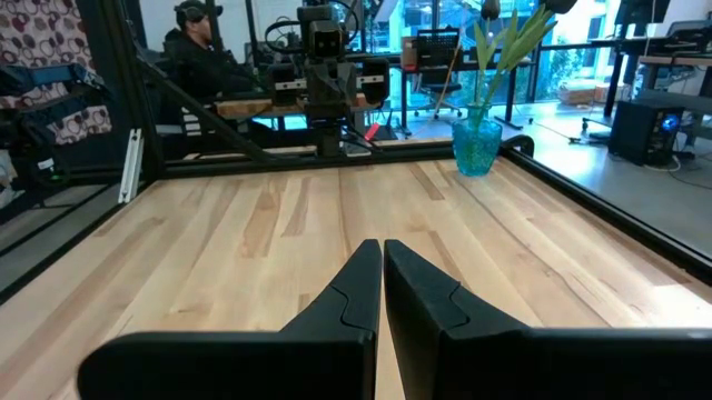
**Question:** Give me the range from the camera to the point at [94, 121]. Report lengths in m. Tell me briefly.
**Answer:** The depth is 3.05 m.

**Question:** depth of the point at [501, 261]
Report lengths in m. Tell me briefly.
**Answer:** The point at [501, 261] sits about 0.41 m away.

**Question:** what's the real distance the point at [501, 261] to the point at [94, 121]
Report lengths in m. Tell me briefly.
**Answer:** Approximately 3.63 m.

